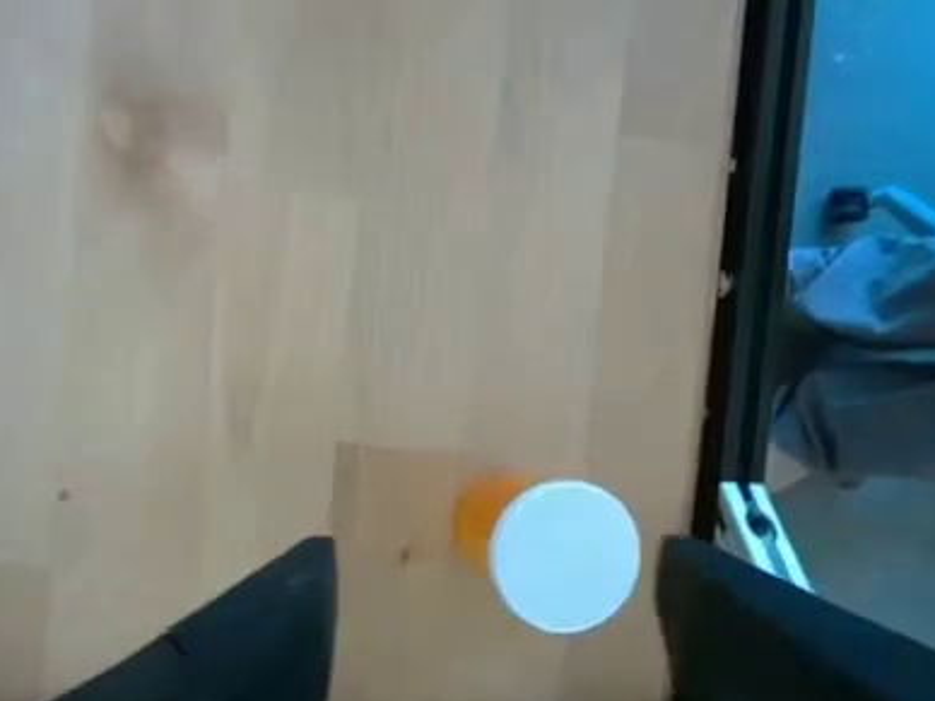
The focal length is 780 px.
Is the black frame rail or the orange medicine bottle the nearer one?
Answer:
Closer: the orange medicine bottle
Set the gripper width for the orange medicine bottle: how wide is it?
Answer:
Somewhere near 1.8 inches.
